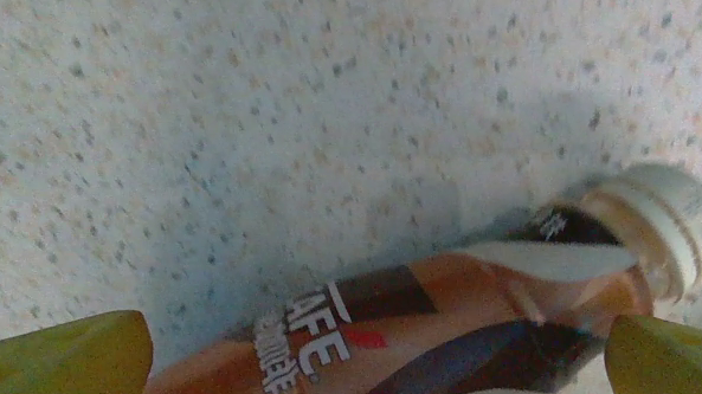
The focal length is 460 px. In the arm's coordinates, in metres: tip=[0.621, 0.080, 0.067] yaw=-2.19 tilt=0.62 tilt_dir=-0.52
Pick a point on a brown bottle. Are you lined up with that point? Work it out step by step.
Brown bottle: at (465, 313)
Going straight down, the gripper lands at: (376, 336)
Offset right in the picture ≈ 0.018 m
Offset up in the picture ≈ 0.004 m
Picture right, in the arm's axes = (cos(yaw), sin(yaw)) = (cos(-2.19), sin(-2.19)) = (-0.580, -0.814)
Picture up, in the arm's axes = (-sin(yaw), cos(yaw)) = (0.814, -0.580)
Move = offset right * picture right + offset up * picture up = 0.018 * (-0.580, -0.814) + 0.004 * (0.814, -0.580) = (-0.007, -0.017) m
Goal = tip + move = (0.621, 0.080) + (-0.007, -0.017) = (0.614, 0.063) m
Distance to move = sqrt((-0.007)^2 + (-0.017)^2) = 0.018 m
Lined up (within 0.02 m)? 0.018 < 0.02, so yes
